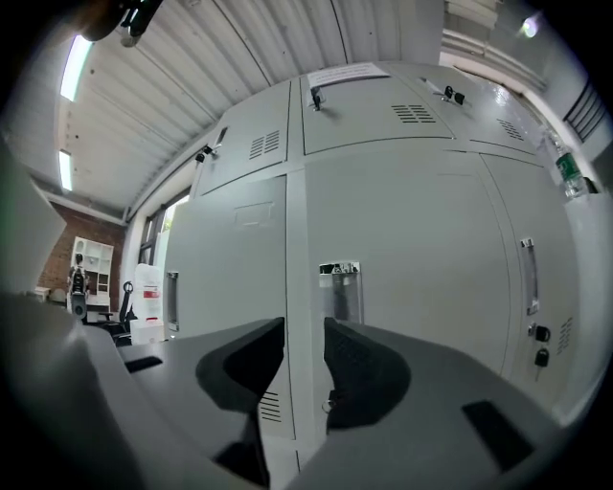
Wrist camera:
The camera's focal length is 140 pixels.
Prompt: In the actual world, pixel column 305, row 318 is how far from the locker door @ column 421, row 240? Report lengths in centimeters. A rough figure will do. Return JSON.
Response: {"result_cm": 16}

Prompt: I want to know how far the locker door @ column 421, row 240 is from the camera. Report lengths in centimeters. A rough figure will do. Return JSON.
Response: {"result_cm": 13}

Prompt: Depth reading at pixel column 302, row 170? Report lengths in centimeters. A rough figure will do. Return JSON.
Response: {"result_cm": 20}

Prompt: Depth reading at pixel column 329, row 136? Report lengths in centimeters. A rough figure will do. Return JSON.
Response: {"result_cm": 20}

Prompt: Is the gap between the camera and pixel column 359, row 289 smaller than 7cm? Return JSON.
Response: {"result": false}

Prompt: quick q: pixel column 305, row 318 under 9.1cm from the cam? Return JSON.
Response: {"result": false}

Prompt: whats closer to the camera pixel column 229, row 310 or pixel column 362, row 353
Return JSON.
Response: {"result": "pixel column 362, row 353"}

